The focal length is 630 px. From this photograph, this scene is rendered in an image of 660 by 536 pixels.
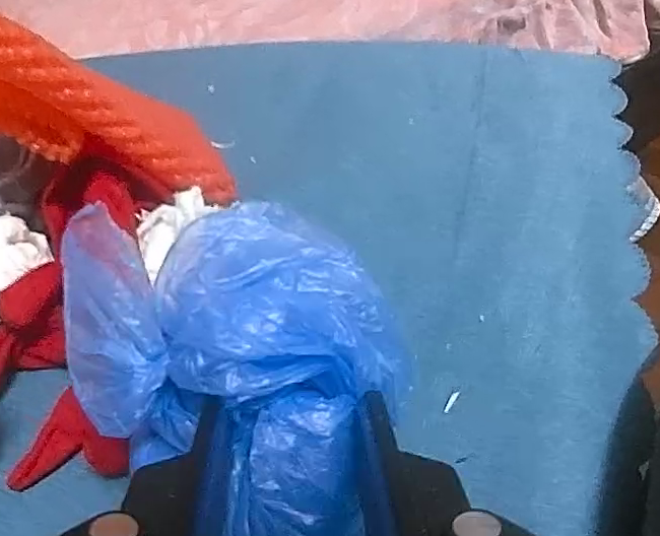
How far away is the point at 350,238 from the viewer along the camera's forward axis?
0.268 m

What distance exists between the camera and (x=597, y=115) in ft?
1.069

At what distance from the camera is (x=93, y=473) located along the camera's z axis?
194 millimetres

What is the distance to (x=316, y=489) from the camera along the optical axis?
0.116m

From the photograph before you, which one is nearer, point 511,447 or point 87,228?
point 87,228

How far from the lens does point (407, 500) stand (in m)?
0.087

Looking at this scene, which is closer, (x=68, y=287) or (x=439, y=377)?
(x=68, y=287)

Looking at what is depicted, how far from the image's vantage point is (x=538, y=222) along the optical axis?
26.3 cm

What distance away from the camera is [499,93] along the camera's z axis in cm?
34.8

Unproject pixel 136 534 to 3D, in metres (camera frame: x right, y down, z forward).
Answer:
(-0.025, 0.035, 0.074)

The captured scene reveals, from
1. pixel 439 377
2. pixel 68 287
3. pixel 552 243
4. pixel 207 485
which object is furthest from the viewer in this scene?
pixel 552 243

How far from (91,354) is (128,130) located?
131 mm

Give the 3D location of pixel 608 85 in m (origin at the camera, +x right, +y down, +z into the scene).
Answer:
(0.175, -0.112, 0.351)

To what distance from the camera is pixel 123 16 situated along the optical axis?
2.358ft

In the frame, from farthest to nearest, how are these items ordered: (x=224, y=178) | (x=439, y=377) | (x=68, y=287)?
(x=224, y=178), (x=439, y=377), (x=68, y=287)

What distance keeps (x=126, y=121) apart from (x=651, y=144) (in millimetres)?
1209

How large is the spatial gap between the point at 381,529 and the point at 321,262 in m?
0.062

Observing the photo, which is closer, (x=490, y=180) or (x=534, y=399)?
(x=534, y=399)

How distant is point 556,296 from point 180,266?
15.3 cm

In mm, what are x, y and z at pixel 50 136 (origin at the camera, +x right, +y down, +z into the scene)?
(-112, -53, 228)

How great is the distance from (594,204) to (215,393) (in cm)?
21.6

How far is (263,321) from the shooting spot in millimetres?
124
